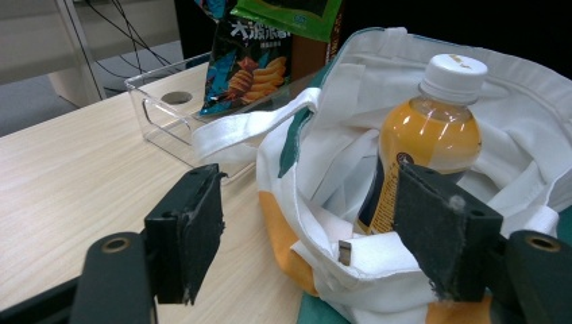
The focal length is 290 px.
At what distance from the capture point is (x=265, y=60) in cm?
38.3

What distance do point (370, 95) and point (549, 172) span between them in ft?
0.574

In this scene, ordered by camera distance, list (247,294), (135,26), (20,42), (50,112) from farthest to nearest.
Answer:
(50,112)
(135,26)
(20,42)
(247,294)

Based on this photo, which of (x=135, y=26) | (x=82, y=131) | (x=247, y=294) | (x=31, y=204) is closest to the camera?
(x=247, y=294)

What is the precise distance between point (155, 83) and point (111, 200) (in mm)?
295

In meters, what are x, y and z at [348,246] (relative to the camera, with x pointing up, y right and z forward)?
(-0.055, 0.041, 0.191)

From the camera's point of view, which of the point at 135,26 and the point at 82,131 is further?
the point at 135,26

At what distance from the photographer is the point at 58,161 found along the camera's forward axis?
338 mm

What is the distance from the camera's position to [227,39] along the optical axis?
361 mm

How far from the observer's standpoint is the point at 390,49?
0.995 feet

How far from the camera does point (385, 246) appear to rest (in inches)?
7.56

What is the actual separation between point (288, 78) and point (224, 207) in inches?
8.58

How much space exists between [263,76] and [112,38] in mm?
1424

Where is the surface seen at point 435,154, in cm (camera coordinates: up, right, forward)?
(0.4, 8.6, 16.8)

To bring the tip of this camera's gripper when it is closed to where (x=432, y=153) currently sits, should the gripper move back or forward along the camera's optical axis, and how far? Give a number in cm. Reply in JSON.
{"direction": "forward", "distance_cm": 5.5}

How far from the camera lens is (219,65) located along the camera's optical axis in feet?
1.249

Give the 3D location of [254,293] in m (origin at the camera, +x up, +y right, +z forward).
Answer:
(-0.102, -0.025, 0.228)

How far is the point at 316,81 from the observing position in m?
0.220

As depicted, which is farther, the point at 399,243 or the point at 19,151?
the point at 19,151

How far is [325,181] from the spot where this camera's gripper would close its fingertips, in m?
0.206

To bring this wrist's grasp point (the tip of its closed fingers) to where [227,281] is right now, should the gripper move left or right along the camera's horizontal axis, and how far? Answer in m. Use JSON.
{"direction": "left", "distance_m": 0.057}

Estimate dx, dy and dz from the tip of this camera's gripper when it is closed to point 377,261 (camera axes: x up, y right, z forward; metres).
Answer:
(-0.055, 0.048, 0.070)

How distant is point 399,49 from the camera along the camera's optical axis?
1.007ft

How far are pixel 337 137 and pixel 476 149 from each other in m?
0.202

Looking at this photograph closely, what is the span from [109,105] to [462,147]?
1.552 feet

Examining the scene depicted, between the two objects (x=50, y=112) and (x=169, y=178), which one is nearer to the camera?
(x=169, y=178)

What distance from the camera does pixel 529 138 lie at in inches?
11.09
